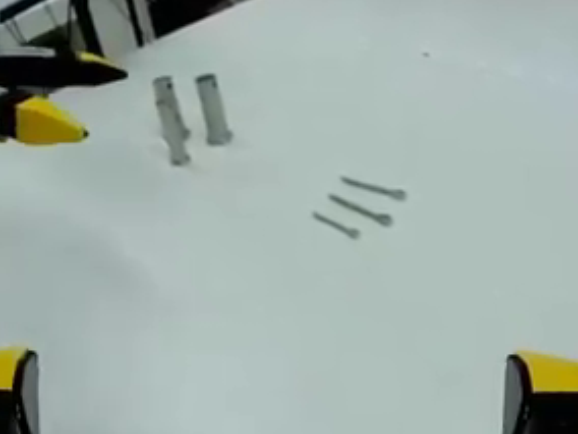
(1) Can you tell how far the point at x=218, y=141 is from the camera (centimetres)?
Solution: That's 39.7 cm.
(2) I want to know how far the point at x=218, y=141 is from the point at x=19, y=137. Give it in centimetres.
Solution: It's about 20.9 cm.
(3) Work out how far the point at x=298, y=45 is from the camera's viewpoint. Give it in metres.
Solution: Depth: 0.587 m.
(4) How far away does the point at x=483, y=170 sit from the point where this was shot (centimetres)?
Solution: Close to 31.8 cm.
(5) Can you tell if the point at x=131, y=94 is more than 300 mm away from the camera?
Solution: Yes.
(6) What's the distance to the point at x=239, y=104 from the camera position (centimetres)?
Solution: Depth: 45.8 cm.
